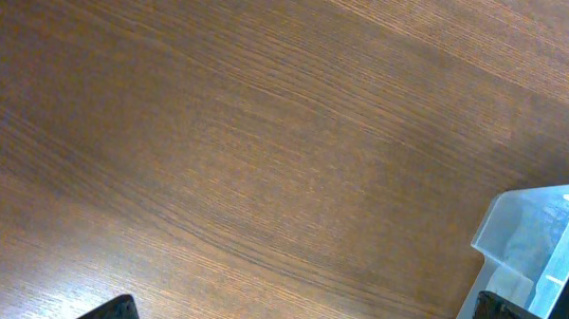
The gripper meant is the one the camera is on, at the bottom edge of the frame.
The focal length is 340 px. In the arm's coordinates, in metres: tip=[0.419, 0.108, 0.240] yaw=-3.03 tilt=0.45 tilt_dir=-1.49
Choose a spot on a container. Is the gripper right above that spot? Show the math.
Container: pixel (538, 222)
Going straight down, the gripper lands at: (303, 222)
Offset right in the image ≈ 0.196 m
Offset up in the image ≈ 0.009 m
Image right, in the arm's axes = (cos(yaw), sin(yaw)) = (cos(-3.03), sin(-3.03)) = (-0.994, -0.111)
Image up, in the arm's axes = (-sin(yaw), cos(yaw)) = (0.111, -0.994)
Move = offset right × image right + offset up × image up = 0.196 × (-0.994, -0.111) + 0.009 × (0.111, -0.994) = (-0.194, -0.031) m
Target = tip + move = (0.419, 0.108) + (-0.194, -0.031) = (0.225, 0.077) m
Distance to move = √((-0.194)² + (-0.031)²) = 0.196 m
Lined up (within 0.02 m)? 0.196 ≥ 0.02, so no
